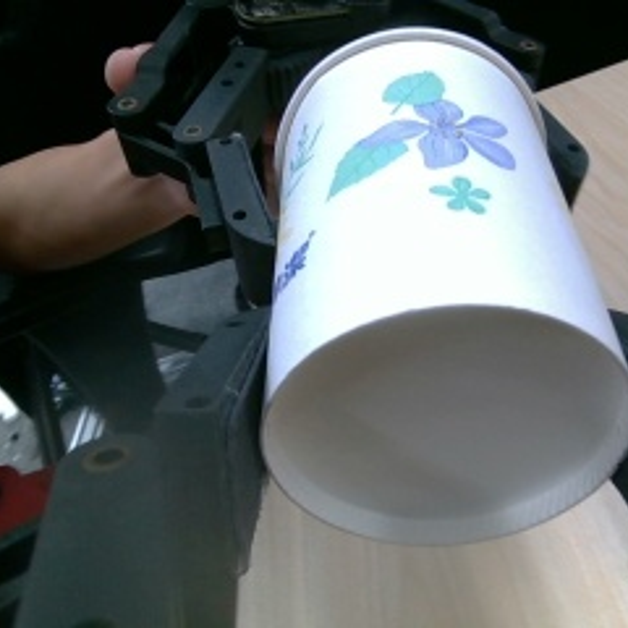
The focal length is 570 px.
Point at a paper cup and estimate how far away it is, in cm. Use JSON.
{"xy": [448, 422], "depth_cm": 7.1}
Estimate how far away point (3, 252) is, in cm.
39.9
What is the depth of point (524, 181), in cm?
7.6
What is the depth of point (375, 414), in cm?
6.8
